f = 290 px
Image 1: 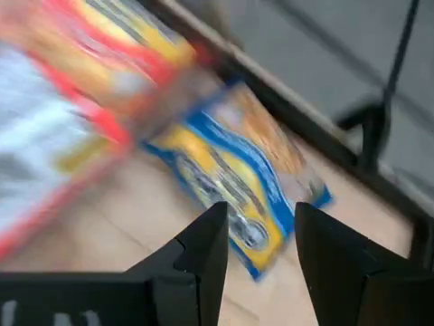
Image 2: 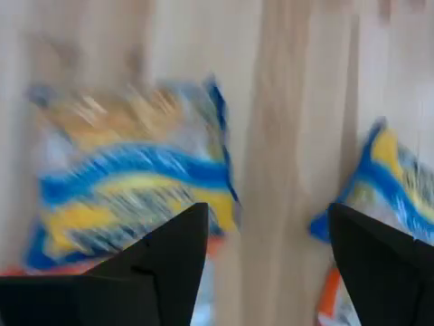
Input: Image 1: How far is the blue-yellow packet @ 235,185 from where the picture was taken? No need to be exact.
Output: about 8 inches
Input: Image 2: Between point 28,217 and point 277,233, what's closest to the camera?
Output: point 28,217
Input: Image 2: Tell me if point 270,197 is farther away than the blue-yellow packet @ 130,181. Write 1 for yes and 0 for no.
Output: 1
